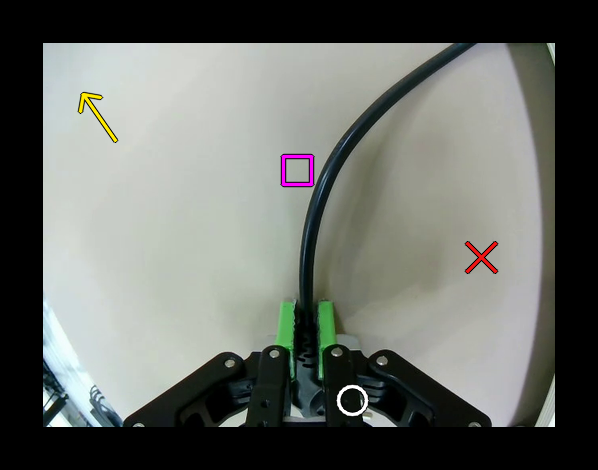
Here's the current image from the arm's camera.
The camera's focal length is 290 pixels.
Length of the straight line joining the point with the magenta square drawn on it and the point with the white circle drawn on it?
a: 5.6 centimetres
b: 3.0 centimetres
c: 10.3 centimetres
c
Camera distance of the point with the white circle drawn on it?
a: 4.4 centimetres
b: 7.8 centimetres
b
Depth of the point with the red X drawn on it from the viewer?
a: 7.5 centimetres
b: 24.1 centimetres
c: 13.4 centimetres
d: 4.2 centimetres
c
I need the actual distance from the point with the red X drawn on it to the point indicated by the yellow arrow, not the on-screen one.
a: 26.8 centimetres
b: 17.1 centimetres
a
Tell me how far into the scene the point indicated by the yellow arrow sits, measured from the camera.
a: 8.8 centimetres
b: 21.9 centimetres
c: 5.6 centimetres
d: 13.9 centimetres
d
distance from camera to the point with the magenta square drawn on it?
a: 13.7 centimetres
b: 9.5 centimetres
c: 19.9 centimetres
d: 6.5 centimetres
a
